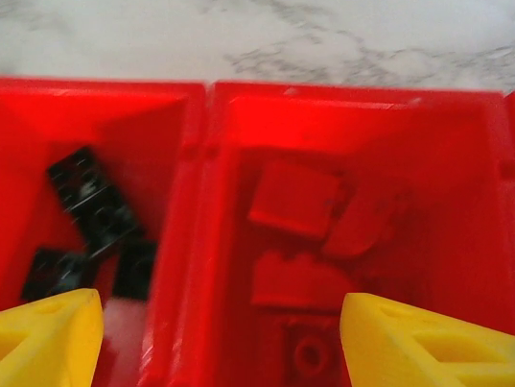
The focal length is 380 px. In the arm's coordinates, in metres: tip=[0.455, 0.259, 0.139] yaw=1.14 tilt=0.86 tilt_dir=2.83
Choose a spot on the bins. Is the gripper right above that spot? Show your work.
Bins: at (193, 153)
Spot straight below the gripper: (250, 322)
Offset right in the picture ≈ -0.018 m
Offset up in the picture ≈ 0.063 m
Picture right, in the arm's axes = (cos(yaw), sin(yaw)) = (cos(1.14), sin(1.14)) = (0.418, 0.909)
Picture up, in the arm's axes = (-sin(yaw), cos(yaw)) = (-0.909, 0.418)
Move = offset right · picture right + offset up · picture up = -0.018 · (0.418, 0.909) + 0.063 · (-0.909, 0.418) = (-0.065, 0.010) m
New position = tip + move = (0.455, 0.259) + (-0.065, 0.010) = (0.390, 0.269) m
Length of the move = √((-0.065)² + 0.010²) = 0.066 m
Lined up (within 0.02 m)? 0.066 ≥ 0.02, so no
